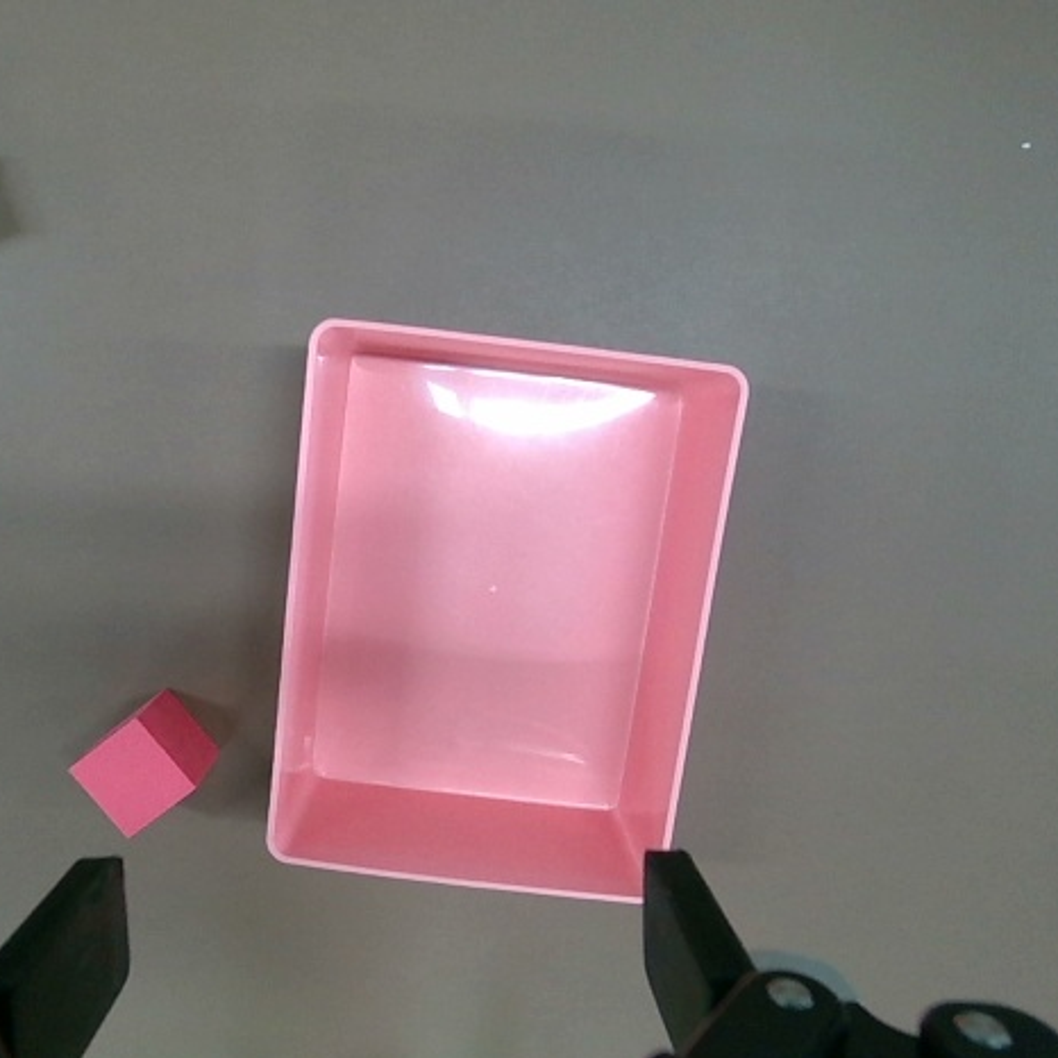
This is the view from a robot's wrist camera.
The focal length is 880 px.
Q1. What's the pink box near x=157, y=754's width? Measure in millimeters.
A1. 80 millimeters

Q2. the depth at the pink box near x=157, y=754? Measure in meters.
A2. 0.560 meters

